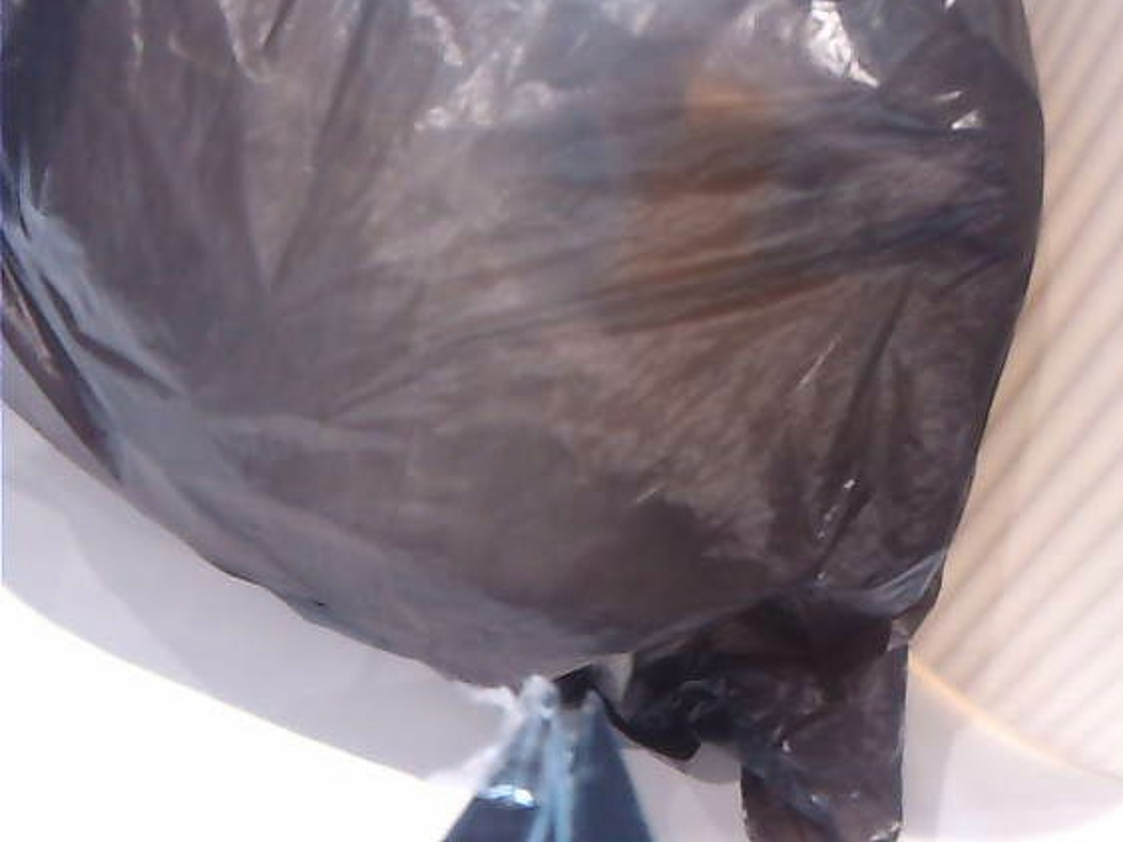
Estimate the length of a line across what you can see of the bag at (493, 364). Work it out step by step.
Actual size ~ 21.9 cm
Edges: (18, 364), (1002, 364)
Size in pixels = 1002 - 18 = 984 px
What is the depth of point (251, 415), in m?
0.173
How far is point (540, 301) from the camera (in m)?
0.168
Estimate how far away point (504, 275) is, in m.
0.167
